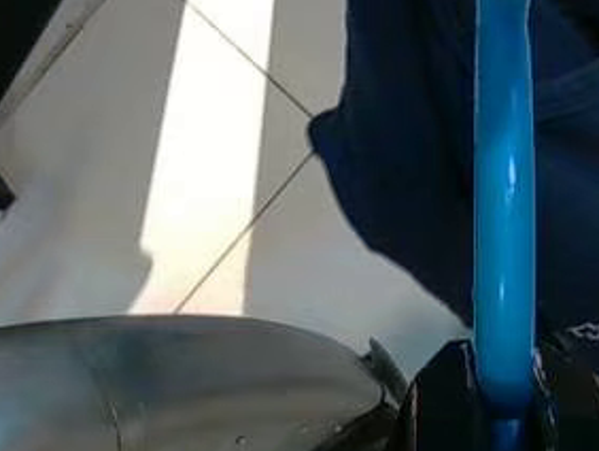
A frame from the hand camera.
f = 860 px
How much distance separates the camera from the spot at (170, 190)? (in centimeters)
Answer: 114.9
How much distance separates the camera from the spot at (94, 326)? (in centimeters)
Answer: 38.2
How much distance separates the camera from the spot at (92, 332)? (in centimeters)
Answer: 37.7
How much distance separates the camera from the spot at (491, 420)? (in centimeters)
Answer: 9.0
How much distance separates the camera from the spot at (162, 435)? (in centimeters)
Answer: 37.4
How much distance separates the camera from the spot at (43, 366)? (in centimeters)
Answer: 35.2
